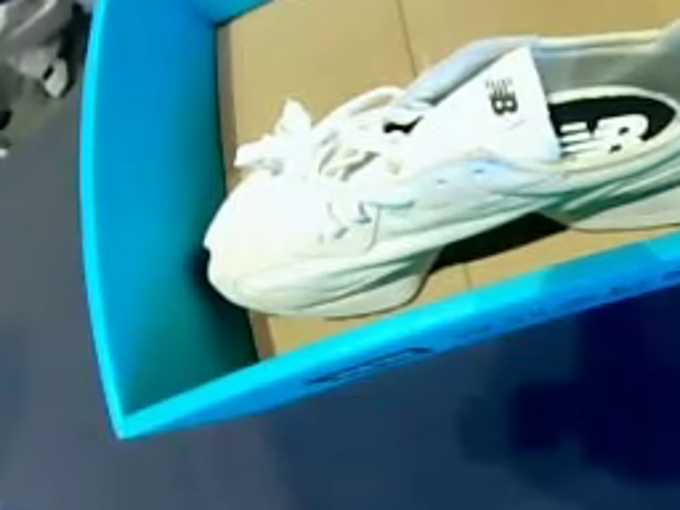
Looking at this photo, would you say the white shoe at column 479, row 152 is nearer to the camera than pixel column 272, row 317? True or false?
true
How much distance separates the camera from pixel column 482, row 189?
It's roughly 21.9 centimeters from the lens.
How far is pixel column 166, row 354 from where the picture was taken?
The camera is 27.9 centimeters from pixel column 166, row 354.
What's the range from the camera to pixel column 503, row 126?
It's about 21.1 centimeters away.
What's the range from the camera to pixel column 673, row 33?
That's 20.0 centimeters.
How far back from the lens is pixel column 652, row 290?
The camera is 27.3 centimeters from pixel column 652, row 290.
